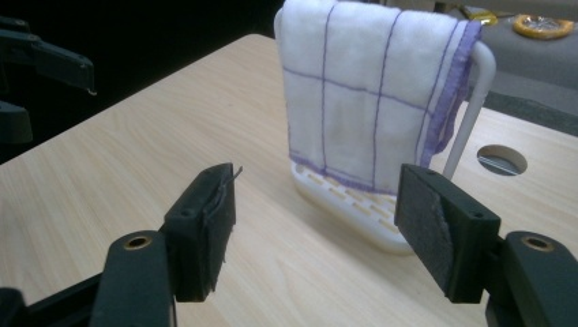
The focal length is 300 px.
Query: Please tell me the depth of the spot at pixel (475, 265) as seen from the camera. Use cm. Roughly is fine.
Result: 7 cm
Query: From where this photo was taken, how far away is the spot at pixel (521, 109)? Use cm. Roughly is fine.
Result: 128 cm
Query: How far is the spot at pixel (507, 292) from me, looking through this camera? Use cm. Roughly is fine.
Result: 6 cm
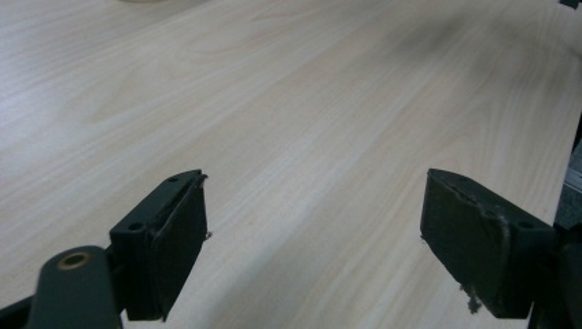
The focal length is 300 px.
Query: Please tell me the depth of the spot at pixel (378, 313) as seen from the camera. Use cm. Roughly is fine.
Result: 13 cm
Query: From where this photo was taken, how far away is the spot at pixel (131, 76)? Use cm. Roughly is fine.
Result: 20 cm
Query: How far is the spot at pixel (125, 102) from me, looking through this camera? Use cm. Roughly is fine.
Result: 19 cm
